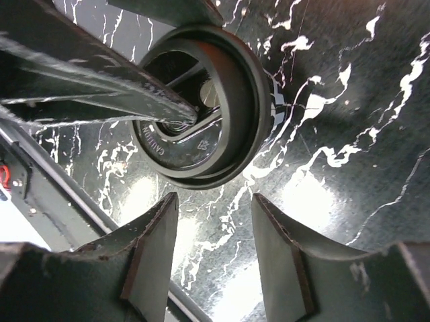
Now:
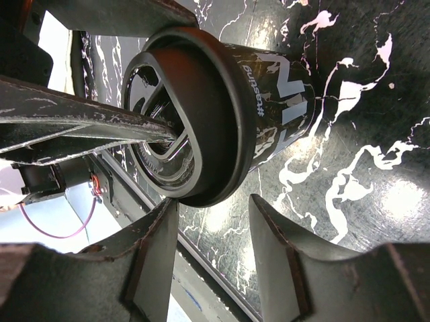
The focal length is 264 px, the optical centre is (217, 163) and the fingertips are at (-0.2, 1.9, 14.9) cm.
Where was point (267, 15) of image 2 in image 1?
[252, 29]
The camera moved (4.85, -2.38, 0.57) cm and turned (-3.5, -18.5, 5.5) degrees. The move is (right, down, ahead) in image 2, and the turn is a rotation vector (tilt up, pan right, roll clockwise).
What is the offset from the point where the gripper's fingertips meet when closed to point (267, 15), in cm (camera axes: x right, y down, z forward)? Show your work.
In image 1: (252, 29)
Lens distortion: small
With the camera's turn undone = (252, 29) rotated by (3.5, 18.5, -5.5) degrees = (333, -14)
Parallax in x = 333 - 267 = 66 px
Pixels from centre = 333 - 217 = 116 px
Depth = (focal length * move right - pixels from centre * move ahead) / parallax = (264 * 4.85 - 116 * 0.57) / 66 = (1280.4 - 66.12) / 66 = 1214.28 / 66 = 18.4 cm
Right of the camera = (x - centre x) * depth / focal length = (267 - 217) * 18.4 / 264 = 3.5 cm
Down from the camera = (y - centre y) * depth / focal length = (15 - 163) * 18.4 / 264 = -10.3 cm
From the fingertips = (right, down, depth) - fingertips = (3.5, -10.3, 18.4) - (-0.2, 1.9, 14.9) = (3.7, -12.2, 3.5) cm
Between the fingers? no
